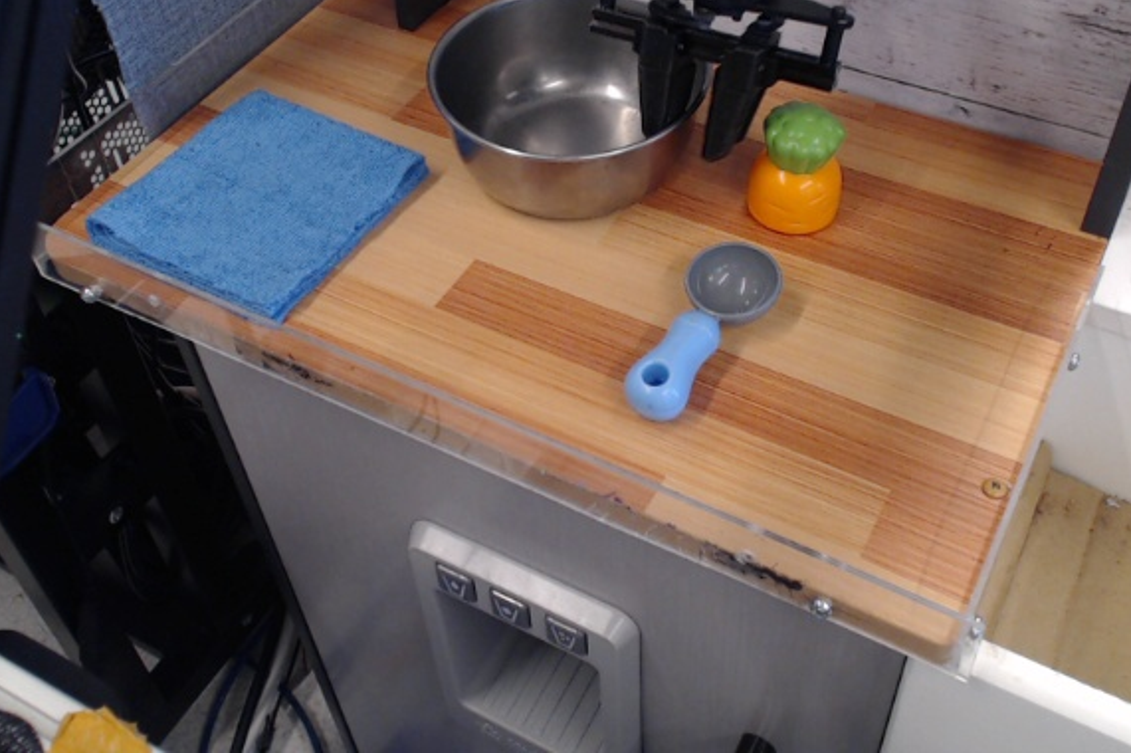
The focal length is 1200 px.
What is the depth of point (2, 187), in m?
0.18
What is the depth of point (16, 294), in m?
0.19
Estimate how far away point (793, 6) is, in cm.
45.2
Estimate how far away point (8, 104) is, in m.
0.17
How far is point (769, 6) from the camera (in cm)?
45.0
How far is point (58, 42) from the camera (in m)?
0.18
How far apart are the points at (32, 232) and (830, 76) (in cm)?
33.2
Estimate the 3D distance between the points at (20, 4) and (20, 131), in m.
0.02
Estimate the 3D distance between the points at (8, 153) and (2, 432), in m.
0.05
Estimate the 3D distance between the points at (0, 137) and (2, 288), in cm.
2.4
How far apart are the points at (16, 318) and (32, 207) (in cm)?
1.8
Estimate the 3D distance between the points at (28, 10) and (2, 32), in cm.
0.5
